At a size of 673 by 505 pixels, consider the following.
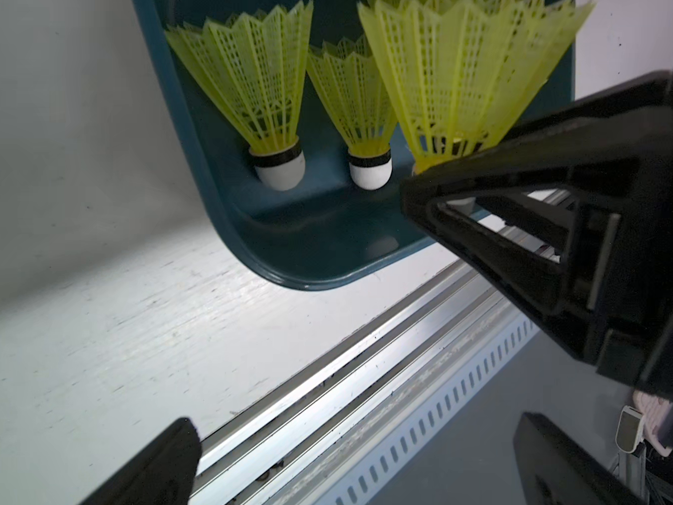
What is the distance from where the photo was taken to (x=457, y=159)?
0.11m

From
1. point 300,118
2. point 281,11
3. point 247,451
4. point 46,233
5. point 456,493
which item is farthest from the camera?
point 456,493

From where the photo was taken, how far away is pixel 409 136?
0.13 m

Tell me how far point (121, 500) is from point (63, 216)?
128 millimetres

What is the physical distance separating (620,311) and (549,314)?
0.072ft

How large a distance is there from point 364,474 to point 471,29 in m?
0.29

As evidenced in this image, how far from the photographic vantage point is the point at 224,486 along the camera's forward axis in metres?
0.22

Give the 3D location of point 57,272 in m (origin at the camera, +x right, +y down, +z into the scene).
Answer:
(-0.123, 0.008, 0.159)

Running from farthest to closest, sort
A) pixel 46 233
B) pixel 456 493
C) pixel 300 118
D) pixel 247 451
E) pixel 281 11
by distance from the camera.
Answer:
1. pixel 456 493
2. pixel 247 451
3. pixel 300 118
4. pixel 46 233
5. pixel 281 11

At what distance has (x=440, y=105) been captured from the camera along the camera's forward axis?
113 millimetres

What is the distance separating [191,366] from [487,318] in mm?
254

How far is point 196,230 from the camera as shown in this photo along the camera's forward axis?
181 mm

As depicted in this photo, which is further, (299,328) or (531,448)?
(299,328)

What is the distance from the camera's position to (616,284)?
3.06 inches

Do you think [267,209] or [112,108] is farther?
[267,209]

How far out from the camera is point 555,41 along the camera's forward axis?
0.321ft

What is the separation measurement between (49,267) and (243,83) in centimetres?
11.4

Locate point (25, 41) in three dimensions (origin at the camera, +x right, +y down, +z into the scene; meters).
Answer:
(-0.122, -0.078, 0.140)

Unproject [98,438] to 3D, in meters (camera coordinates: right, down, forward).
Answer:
(-0.117, 0.086, 0.180)

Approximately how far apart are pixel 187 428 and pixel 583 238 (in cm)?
11.8

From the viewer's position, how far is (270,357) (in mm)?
215

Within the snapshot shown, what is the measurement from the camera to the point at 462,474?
1.109 ft

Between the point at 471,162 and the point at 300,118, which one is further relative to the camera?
the point at 300,118
